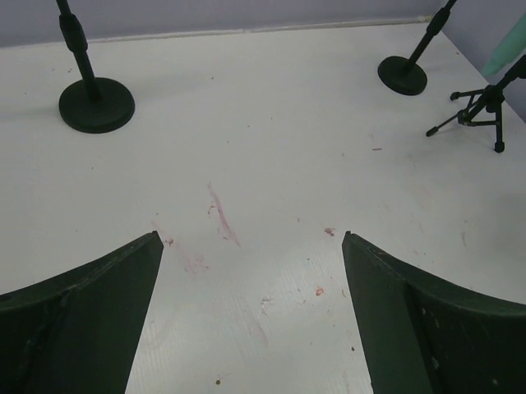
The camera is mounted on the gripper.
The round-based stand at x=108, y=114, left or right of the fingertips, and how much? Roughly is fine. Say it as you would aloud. left by twenty-four centimetres
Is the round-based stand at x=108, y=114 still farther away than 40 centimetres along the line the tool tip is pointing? no
